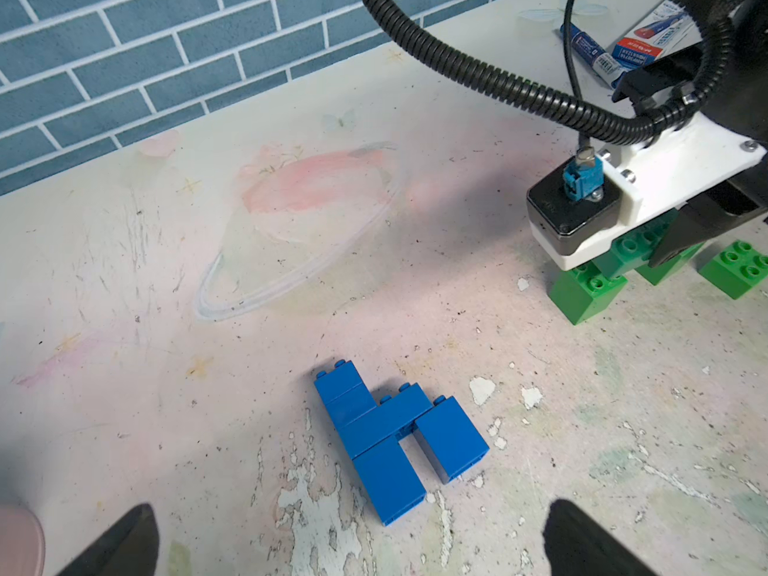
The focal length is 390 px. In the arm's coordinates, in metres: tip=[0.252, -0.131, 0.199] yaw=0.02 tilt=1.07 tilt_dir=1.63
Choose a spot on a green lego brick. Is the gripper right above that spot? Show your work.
Green lego brick: pixel (740, 266)
Where the gripper would land: (376, 547)
Gap right in the picture: about 0.290 m
Gap up in the picture: about 0.168 m
Picture right, in the arm's axes = (cos(yaw), sin(yaw)) = (cos(0.02), sin(0.02)) = (1.000, 0.020)
Picture up, in the arm's axes = (-sin(yaw), cos(yaw)) = (-0.020, 1.000)
Move = gap right * picture right + gap up * picture up = 0.290 * (1.000, 0.020) + 0.168 * (-0.020, 1.000) = (0.287, 0.174) m
New position = tip + move = (0.252, -0.131) + (0.287, 0.174) = (0.539, 0.043) m
Distance to move = sqrt(0.287^2 + 0.174^2) = 0.336 m
Lined up (within 0.02 m)? 0.336 >= 0.02, so no
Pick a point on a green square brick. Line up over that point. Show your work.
Green square brick: pixel (631, 249)
Where the gripper would land: (376, 547)
Gap right in the picture: about 0.170 m
Gap up in the picture: about 0.143 m
Picture right, in the arm's axes = (cos(yaw), sin(yaw)) = (cos(0.02), sin(0.02)) = (1.000, 0.020)
Picture up, in the arm's axes = (-sin(yaw), cos(yaw)) = (-0.020, 1.000)
Move = gap right * picture right + gap up * picture up = 0.170 * (1.000, 0.020) + 0.143 * (-0.020, 1.000) = (0.167, 0.146) m
New position = tip + move = (0.252, -0.131) + (0.167, 0.146) = (0.419, 0.015) m
Distance to move = sqrt(0.167^2 + 0.146^2) = 0.222 m
Already lined up (within 0.02 m)? 0.222 >= 0.02, so no
